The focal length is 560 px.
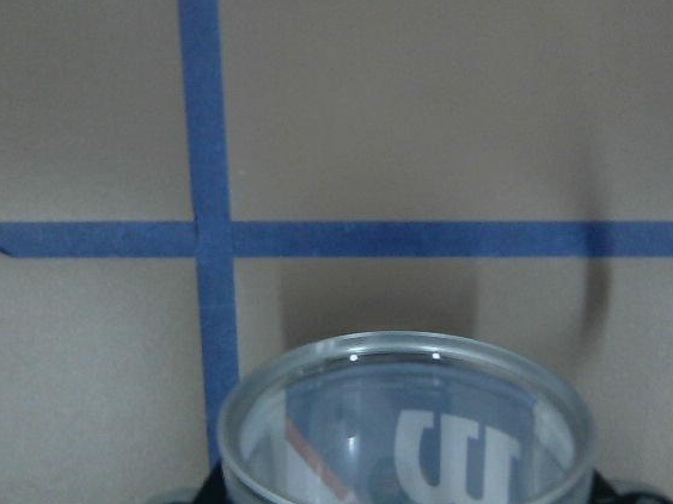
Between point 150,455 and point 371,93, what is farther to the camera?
point 150,455

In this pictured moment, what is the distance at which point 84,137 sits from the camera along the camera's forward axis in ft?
0.48

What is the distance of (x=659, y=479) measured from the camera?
16.4cm

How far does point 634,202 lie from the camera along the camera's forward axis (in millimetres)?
148

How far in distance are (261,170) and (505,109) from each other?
66 millimetres

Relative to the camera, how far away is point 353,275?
0.15 meters

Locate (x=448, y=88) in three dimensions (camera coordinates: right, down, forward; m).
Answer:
(0.029, -0.042, 0.143)

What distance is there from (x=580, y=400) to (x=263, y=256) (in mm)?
95

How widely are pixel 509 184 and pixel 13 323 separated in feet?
0.47

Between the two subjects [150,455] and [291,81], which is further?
[150,455]

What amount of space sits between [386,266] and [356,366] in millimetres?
28

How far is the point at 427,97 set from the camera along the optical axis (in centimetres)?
14.3

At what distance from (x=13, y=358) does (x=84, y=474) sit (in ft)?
0.13

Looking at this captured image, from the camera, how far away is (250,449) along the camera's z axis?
0.444 feet

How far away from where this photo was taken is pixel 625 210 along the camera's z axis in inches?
5.83

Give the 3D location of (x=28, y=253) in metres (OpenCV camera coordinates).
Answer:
(-0.084, 0.000, 0.153)

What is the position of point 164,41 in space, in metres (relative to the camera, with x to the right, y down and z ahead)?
(-0.044, -0.054, 0.142)

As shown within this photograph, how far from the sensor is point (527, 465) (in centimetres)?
12.9

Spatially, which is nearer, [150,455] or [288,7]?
[288,7]

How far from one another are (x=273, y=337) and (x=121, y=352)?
1.70 inches

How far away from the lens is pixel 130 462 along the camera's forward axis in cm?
16.6
